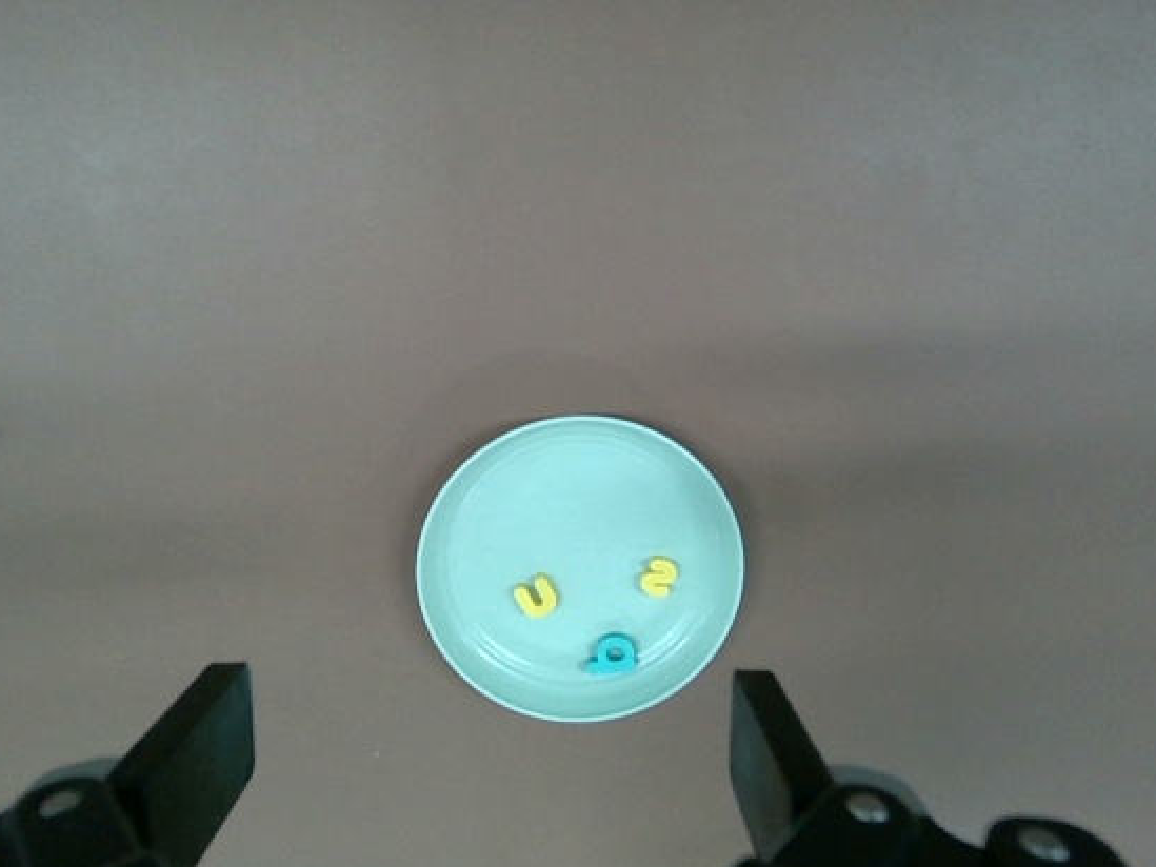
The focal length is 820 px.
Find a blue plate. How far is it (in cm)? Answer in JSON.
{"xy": [582, 550], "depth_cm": 50.9}
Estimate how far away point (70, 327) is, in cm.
48.1
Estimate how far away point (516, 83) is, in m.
0.459
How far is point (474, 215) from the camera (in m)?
0.472
